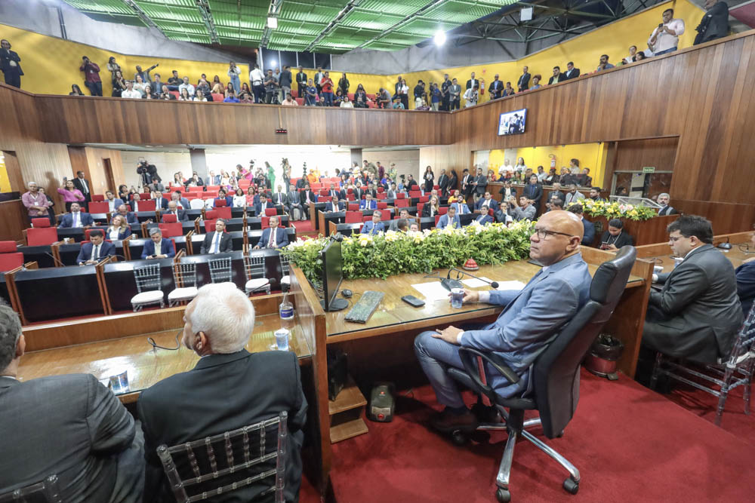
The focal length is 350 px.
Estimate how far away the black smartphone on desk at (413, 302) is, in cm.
229.5
